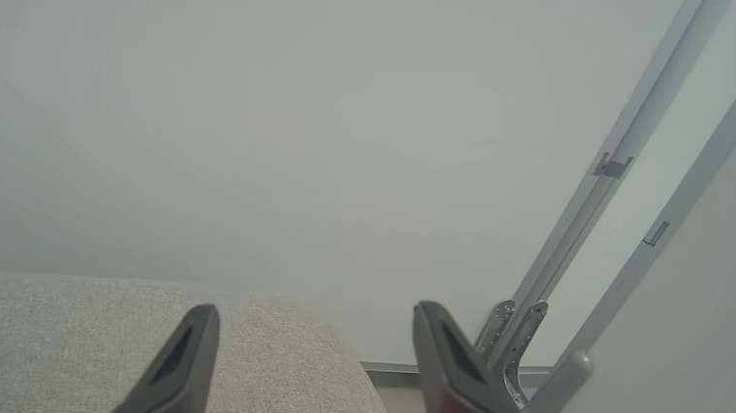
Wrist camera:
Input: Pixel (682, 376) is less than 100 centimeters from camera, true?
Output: Yes.
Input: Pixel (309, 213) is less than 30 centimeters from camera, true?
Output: No.
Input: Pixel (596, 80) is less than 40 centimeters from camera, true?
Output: No.
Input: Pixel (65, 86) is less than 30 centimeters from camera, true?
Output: No.
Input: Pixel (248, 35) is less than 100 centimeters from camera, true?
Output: Yes.
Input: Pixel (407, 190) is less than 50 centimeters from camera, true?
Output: No.
